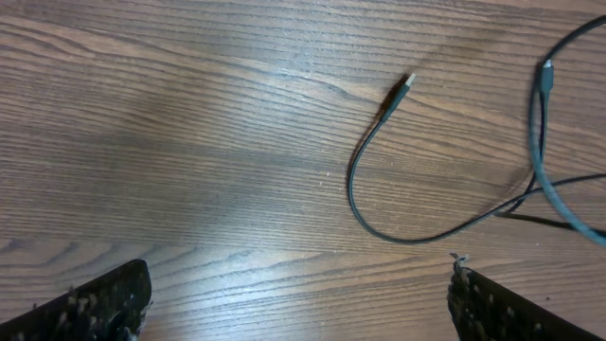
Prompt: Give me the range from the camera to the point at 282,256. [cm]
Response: 29.3

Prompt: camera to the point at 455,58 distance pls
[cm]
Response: 28.6

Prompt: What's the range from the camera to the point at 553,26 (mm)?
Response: 303

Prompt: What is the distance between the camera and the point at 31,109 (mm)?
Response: 219

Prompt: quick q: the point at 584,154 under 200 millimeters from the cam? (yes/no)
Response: no

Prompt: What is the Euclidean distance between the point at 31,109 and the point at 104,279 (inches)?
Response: 8.5

